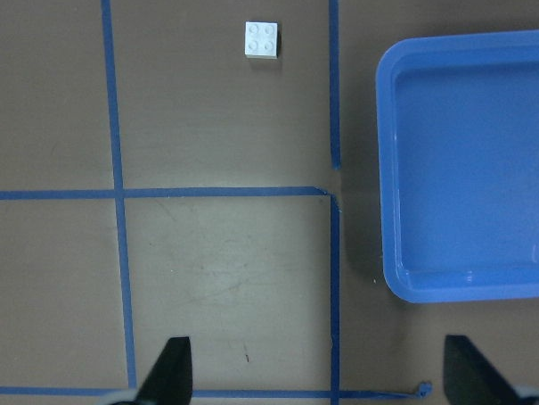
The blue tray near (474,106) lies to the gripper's right.
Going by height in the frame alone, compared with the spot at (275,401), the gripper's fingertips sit higher.
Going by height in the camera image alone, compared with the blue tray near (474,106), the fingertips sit lower.
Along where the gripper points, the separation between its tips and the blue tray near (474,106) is 27.3 centimetres.
